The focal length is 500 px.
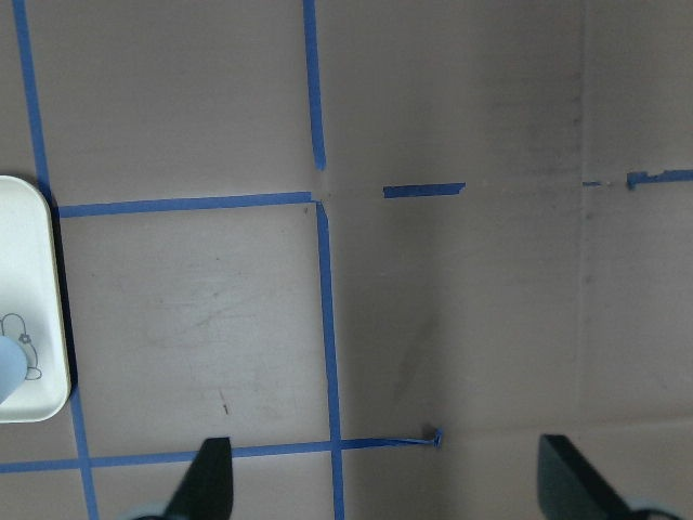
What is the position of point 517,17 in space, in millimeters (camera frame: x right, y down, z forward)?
(143, -209, 432)

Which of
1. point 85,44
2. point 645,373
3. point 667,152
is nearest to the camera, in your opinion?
point 85,44

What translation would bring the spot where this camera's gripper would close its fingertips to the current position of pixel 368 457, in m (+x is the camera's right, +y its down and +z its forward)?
(0.005, 0.136, 0.330)

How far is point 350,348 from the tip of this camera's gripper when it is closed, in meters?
0.313

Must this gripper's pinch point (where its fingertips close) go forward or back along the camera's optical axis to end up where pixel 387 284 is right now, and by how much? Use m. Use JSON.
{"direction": "forward", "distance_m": 0.303}

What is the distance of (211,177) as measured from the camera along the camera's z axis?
442 mm

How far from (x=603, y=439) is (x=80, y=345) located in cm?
51.2

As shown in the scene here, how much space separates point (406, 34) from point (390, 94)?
0.052 meters

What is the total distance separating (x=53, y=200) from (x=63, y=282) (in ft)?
0.239

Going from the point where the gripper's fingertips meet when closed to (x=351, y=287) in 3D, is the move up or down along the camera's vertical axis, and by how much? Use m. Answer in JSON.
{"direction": "up", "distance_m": 0.033}

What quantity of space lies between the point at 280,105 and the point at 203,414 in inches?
11.62

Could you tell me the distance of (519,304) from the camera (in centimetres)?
47.2

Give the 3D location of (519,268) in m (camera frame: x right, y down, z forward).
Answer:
(0.157, 0.008, 0.466)

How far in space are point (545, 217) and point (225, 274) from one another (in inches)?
11.69

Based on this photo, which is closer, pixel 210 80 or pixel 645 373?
pixel 210 80

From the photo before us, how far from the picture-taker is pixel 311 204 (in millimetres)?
449

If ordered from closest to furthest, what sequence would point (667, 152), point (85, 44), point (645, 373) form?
1. point (85, 44)
2. point (667, 152)
3. point (645, 373)

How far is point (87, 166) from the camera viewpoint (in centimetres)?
43.6

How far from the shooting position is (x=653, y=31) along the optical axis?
1.437 feet

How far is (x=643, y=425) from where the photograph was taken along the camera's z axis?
1.630ft

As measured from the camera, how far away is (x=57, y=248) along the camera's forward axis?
44.6 centimetres

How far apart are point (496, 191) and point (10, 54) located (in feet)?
1.428

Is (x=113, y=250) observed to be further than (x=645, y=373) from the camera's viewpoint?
No

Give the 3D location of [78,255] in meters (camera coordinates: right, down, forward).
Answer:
(-0.244, -0.004, 0.448)

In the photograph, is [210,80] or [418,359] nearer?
[210,80]

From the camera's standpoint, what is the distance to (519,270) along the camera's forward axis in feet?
1.530

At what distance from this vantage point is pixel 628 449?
500mm
